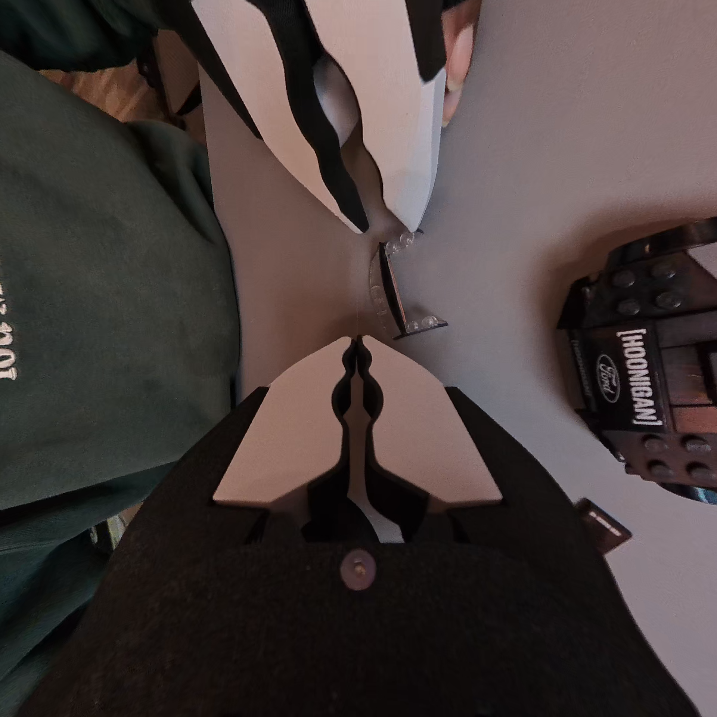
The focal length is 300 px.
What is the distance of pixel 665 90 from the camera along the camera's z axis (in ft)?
0.30

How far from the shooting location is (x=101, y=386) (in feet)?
0.71

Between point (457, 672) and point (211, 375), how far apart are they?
258mm

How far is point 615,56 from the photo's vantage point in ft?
0.32

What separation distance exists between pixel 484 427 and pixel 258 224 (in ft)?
0.72

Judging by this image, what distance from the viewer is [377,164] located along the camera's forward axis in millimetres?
108

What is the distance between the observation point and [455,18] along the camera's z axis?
0.287ft

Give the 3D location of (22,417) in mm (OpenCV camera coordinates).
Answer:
(-217, 38, 194)

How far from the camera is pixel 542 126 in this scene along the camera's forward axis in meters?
0.11

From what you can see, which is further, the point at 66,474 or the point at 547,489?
the point at 66,474

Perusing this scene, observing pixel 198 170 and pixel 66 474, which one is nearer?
pixel 66 474

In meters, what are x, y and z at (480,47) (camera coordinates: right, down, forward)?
(0.049, -0.123, 0.119)

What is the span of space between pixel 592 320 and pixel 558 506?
0.196 ft

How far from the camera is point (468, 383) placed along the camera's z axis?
0.484ft

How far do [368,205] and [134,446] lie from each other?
242 millimetres

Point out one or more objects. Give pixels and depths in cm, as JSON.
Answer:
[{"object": "green sweater", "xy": [97, 271], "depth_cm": 20.7}]

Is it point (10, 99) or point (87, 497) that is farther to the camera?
point (87, 497)

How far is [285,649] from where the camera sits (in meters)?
0.04
